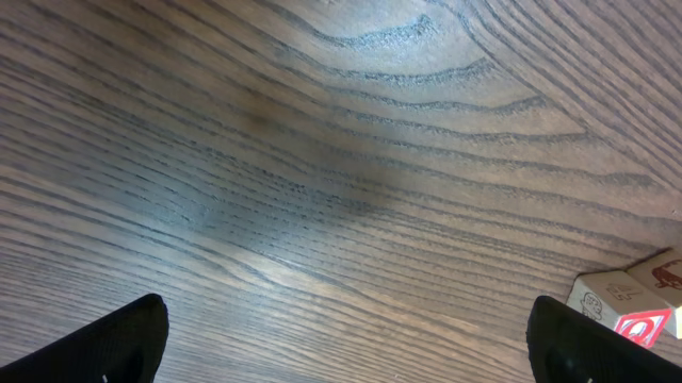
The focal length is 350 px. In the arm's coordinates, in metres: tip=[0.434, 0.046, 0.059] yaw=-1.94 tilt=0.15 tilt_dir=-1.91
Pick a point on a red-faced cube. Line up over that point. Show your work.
Red-faced cube: at (610, 297)
Spot straight below the gripper: (318, 203)
Error right in the picture ≈ 0.153 m
Error up in the picture ≈ -0.058 m
Picture right, in the arm's axes = (cos(yaw), sin(yaw)) = (cos(-1.94), sin(-1.94)) = (-0.361, -0.933)
Picture up, in the arm's axes = (-sin(yaw), cos(yaw)) = (0.933, -0.361)
Move = error right × picture right + error up × picture up = 0.153 × (-0.361, -0.933) + (-0.058) × (0.933, -0.361) = (-0.109, -0.122) m
Goal = tip + move = (0.434, 0.046) + (-0.109, -0.122) = (0.325, -0.076) m
Length of the move = √((-0.109)² + (-0.122)²) = 0.164 m
Lined up before moving (within 0.02 m)? 0.164 ≥ 0.02, so no
